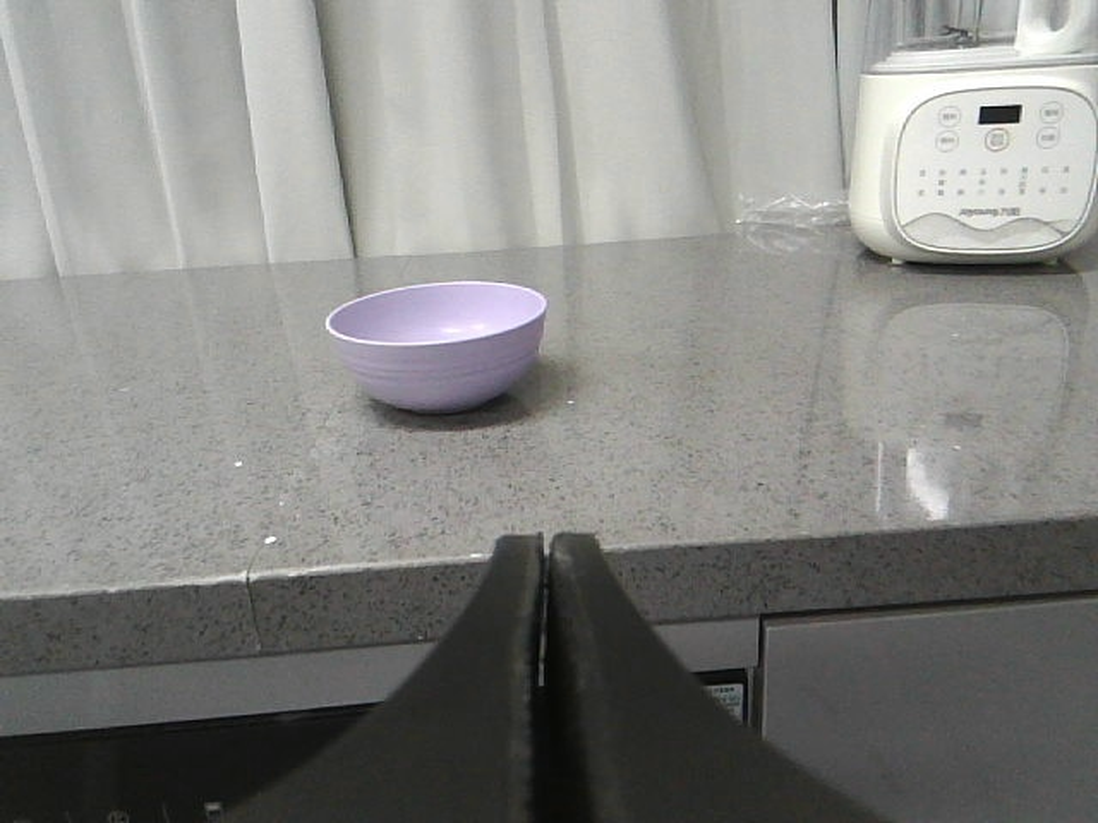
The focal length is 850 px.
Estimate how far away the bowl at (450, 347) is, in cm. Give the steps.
True span: about 11.5 cm
Endpoints: (337, 347), (537, 347)
Span in pixels = 537 - 337 = 200 px
Depth = focal length * true span / span in pixels = 850 * 11.5 / 200 = 48.9 cm
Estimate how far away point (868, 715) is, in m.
0.43
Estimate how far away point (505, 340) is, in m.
0.48
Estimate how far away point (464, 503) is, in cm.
41.3
